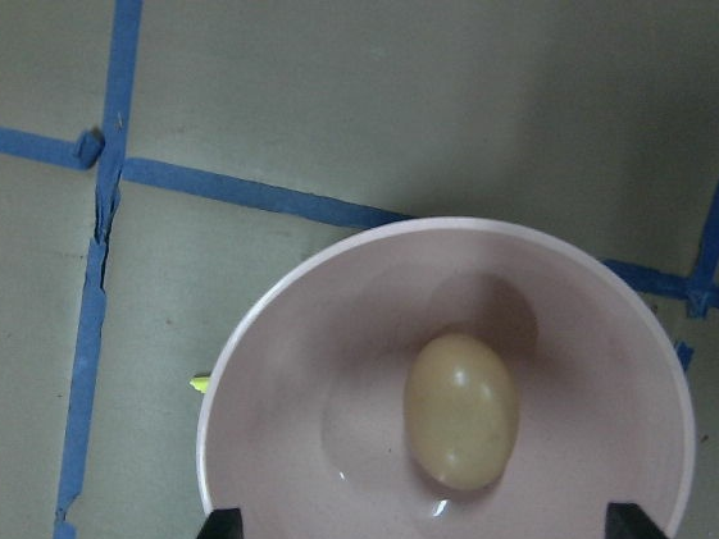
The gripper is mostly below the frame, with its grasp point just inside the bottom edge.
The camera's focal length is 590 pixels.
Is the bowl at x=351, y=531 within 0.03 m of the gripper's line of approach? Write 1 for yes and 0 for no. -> 0
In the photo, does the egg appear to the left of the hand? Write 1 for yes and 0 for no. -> 0
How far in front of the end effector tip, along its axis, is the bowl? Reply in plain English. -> The approach depth from the fingertips to the bowl is about 0.070 m.
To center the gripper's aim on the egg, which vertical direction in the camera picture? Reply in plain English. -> Aiming the end effector at the egg requires, in the camera image, a move up.
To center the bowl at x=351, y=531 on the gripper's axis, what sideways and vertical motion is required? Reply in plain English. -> To line the gripper up with the bowl at x=351, y=531 in its own frame, it should move 0.021 m left and 0.038 m down.
